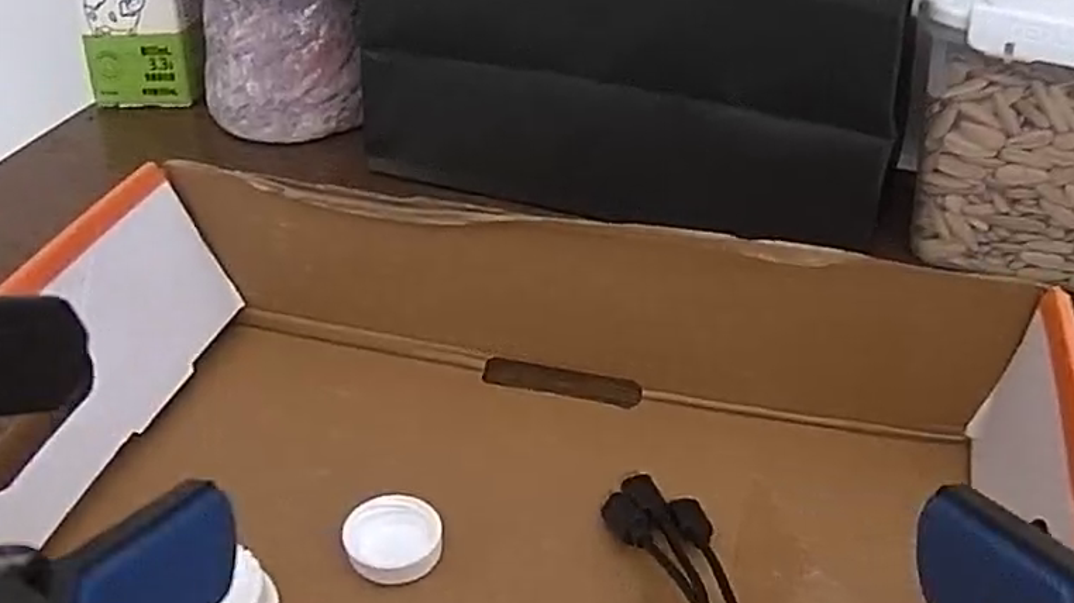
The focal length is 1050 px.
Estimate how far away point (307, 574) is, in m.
0.310
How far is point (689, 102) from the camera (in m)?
0.459
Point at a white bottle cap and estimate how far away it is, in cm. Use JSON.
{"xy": [393, 540], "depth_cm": 31.2}
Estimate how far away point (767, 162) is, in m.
0.454
